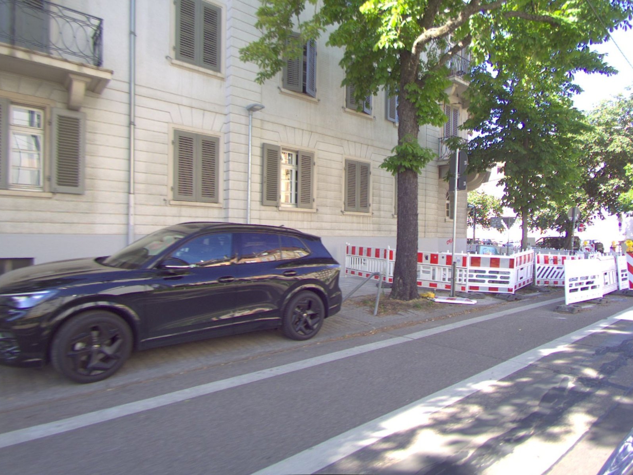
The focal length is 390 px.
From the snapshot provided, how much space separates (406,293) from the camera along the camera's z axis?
8.44m

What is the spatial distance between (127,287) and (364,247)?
26.9 feet

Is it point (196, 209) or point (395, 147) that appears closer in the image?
point (395, 147)

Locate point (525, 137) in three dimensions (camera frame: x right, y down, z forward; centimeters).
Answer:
(685, -313, 1259)

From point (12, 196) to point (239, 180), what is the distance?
4.76 meters

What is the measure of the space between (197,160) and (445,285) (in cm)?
700

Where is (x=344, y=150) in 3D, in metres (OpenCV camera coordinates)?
(0.94, -2.78, 12.93)

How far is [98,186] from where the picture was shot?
28.7 ft

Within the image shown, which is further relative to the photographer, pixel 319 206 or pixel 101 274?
pixel 319 206

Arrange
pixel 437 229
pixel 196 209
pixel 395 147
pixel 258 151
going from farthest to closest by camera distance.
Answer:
pixel 437 229 → pixel 258 151 → pixel 196 209 → pixel 395 147

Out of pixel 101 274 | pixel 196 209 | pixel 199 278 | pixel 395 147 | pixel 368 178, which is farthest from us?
pixel 368 178

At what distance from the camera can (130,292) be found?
428 cm

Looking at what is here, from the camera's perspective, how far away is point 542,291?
11175 millimetres

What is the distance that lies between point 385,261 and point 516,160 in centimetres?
596

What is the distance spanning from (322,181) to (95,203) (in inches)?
247

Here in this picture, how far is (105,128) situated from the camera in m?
8.79

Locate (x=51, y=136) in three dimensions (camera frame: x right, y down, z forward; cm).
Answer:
(-535, -197, 813)

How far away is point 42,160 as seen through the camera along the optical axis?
823 centimetres

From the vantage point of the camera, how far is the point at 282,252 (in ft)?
19.8

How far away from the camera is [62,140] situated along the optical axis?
8209 mm

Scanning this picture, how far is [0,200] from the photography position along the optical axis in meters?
7.71

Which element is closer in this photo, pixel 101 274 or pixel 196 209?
pixel 101 274

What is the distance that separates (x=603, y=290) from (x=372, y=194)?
23.7ft
